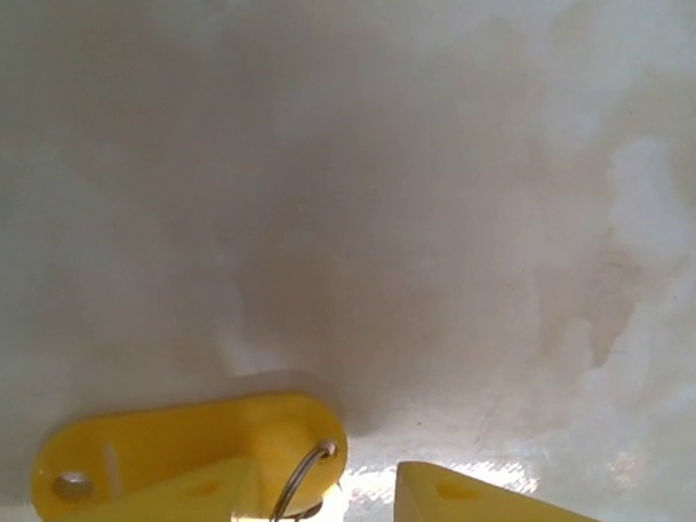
Compute the depth of the spot at pixel (549, 273) in camera coordinates. Roughly is fine.
=> In this image, the depth of the spot at pixel (549, 273) is roughly 4 inches.
Camera distance of the spot at pixel (148, 521)? Roughly is fine.
=> The spot at pixel (148, 521) lies at roughly 3 inches from the camera.
At what distance from the camera does the spot at pixel (687, 94) appear? Roughly is fine.
=> The camera is separated from the spot at pixel (687, 94) by 4 inches.
What's the z-distance of the spot at pixel (573, 120) from the camera? Roughly is fine.
=> Seen from the camera, the spot at pixel (573, 120) lies at a depth of 4 inches.
For the log: distance between the spot at pixel (549, 273) and the spot at pixel (148, 521)? Roughly is fine.
=> The actual distance between the spot at pixel (549, 273) and the spot at pixel (148, 521) is close to 3 inches.
How far is the spot at pixel (128, 466) from where the picture was taken? Roughly is fine.
=> In camera coordinates, the spot at pixel (128, 466) has a depth of 3 inches.
How much is the distance from the spot at pixel (128, 466) to the spot at pixel (573, 120)? Roughly is fine.
=> The vector from the spot at pixel (128, 466) to the spot at pixel (573, 120) has a length of 3 inches.
Give the depth of the spot at pixel (689, 111) relative to the camera. Roughly is fine.
=> From where the picture was taken, the spot at pixel (689, 111) is about 4 inches away.
